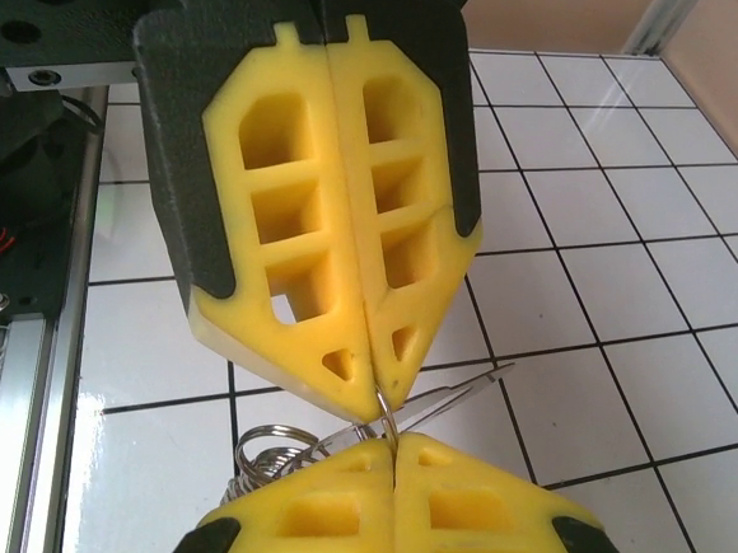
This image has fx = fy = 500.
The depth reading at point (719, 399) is 0.411 metres.
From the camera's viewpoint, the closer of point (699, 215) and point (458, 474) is point (458, 474).
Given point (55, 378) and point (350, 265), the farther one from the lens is point (55, 378).
